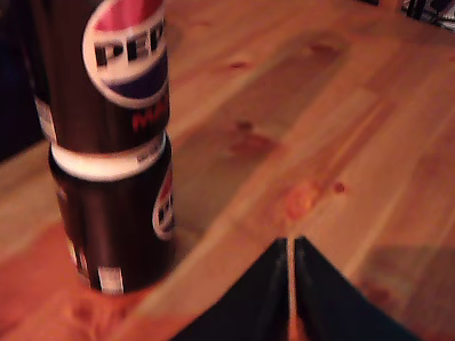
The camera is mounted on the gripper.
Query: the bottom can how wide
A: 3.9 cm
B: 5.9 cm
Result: B: 5.9 cm
